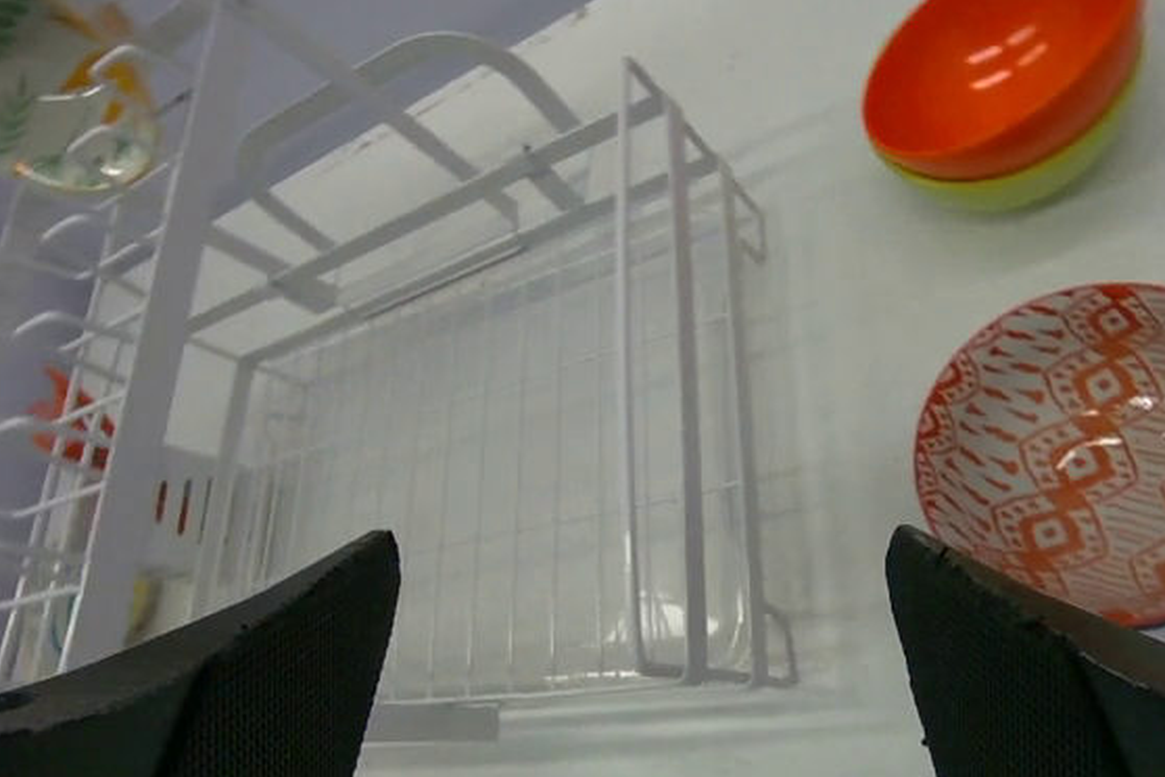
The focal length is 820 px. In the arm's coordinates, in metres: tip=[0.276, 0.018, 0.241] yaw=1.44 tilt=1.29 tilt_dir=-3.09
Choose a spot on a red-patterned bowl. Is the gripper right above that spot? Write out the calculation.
Red-patterned bowl: pixel (1109, 443)
Where the gripper would land: (961, 639)
Error right in the picture ≈ 0.068 m
Error up in the picture ≈ 0.065 m
Picture right, in the arm's axes = (cos(yaw), sin(yaw)) = (cos(1.44), sin(1.44)) = (0.130, 0.991)
Picture up, in the arm's axes = (-sin(yaw), cos(yaw)) = (-0.991, 0.130)
Move = error right · picture right + error up · picture up = 0.068 · (0.130, 0.991) + 0.065 · (-0.991, 0.130) = (-0.056, 0.076) m
Target = tip + move = (0.276, 0.018) + (-0.056, 0.076) = (0.220, 0.094) m
Distance to move = √((-0.056)² + 0.076²) = 0.094 m
Lined up (within 0.02 m)? 0.094 ≥ 0.02, so no
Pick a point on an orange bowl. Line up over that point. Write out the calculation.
Orange bowl: pixel (1021, 49)
Where the gripper would land: (961, 639)
Error right in the picture ≈ 0.067 m
Error up in the picture ≈ 0.242 m
Picture right, in the arm's axes = (cos(yaw), sin(yaw)) = (cos(1.44), sin(1.44)) = (0.130, 0.991)
Picture up, in the arm's axes = (-sin(yaw), cos(yaw)) = (-0.991, 0.130)
Move = error right · picture right + error up · picture up = 0.067 · (0.130, 0.991) + 0.242 · (-0.991, 0.130) = (-0.231, 0.098) m
Target = tip + move = (0.276, 0.018) + (-0.231, 0.098) = (0.045, 0.116) m
Distance to move = √((-0.231)² + 0.098²) = 0.251 m
Lined up to begin with (within 0.02 m)? 0.251 ≥ 0.02, so no
